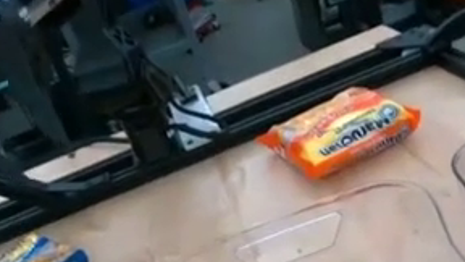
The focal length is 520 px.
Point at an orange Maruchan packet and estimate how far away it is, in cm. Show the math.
Position in the image: (352, 126)
Endpoints: (287, 159), (398, 103)
Apparent span = √((398 - 287)² + (159 - 103)²) = 124 px
Actual span ≈ 12.5 cm
Distance from the camera = focal length · actual span / apparent span = 520 · 12.5 / 124 = 52.4 cm
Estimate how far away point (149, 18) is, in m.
3.397
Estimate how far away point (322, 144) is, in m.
0.519
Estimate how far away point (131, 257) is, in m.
0.530
